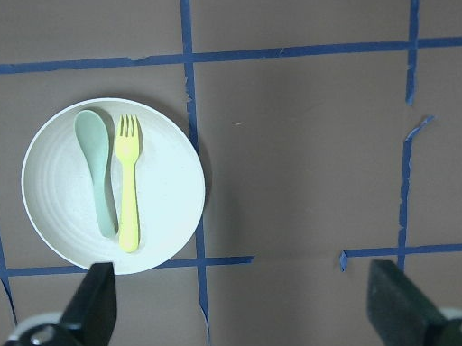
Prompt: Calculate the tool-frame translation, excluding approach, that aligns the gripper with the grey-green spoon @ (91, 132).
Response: left 14.6 cm, up 1.6 cm

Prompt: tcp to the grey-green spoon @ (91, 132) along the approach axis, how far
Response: 30.2 cm

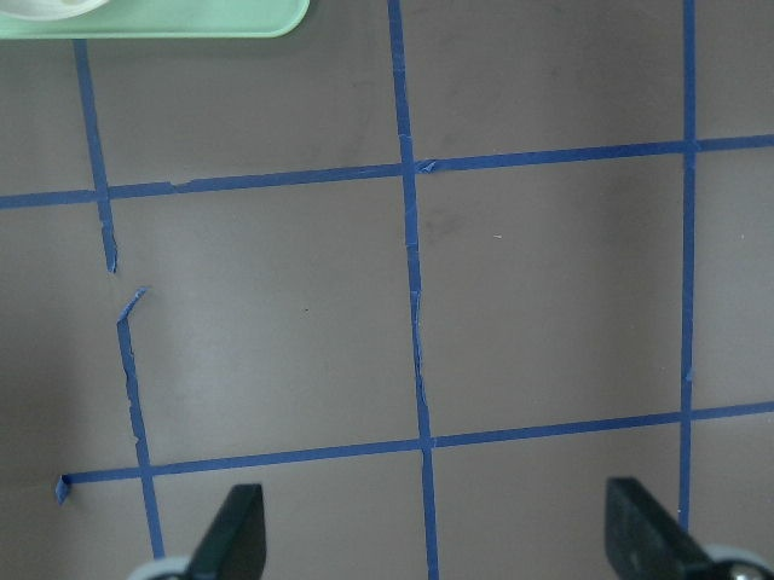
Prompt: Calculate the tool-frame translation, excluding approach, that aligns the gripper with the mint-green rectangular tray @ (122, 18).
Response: left 21.5 cm, up 23.5 cm

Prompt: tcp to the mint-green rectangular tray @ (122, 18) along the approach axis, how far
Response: 28.2 cm

